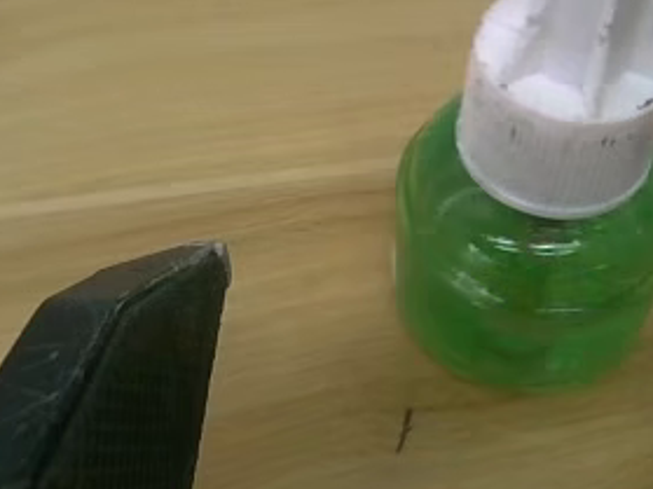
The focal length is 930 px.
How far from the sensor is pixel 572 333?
12.3 cm

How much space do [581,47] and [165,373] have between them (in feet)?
0.171

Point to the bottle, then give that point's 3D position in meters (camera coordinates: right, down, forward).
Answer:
(539, 244), at (0.026, 0.000, 0.114)

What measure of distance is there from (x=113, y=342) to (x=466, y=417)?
0.078 metres

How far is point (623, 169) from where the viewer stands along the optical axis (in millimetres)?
105

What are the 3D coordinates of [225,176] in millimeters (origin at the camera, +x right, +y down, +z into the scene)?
(-18, -12, 168)

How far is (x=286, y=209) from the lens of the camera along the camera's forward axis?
0.163 m

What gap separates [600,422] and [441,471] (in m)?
0.026

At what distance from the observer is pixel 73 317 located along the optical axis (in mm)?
78

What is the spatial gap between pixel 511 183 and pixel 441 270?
1.9 centimetres

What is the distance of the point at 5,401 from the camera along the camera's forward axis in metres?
0.071

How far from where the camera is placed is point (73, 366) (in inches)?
2.81

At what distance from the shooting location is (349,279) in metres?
0.154

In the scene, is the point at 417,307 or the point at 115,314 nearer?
the point at 115,314

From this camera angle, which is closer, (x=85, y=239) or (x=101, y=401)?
(x=101, y=401)

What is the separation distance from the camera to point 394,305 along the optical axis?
0.151 metres

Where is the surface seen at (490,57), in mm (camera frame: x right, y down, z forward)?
(18, -21, 102)

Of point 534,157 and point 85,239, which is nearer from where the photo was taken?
point 534,157
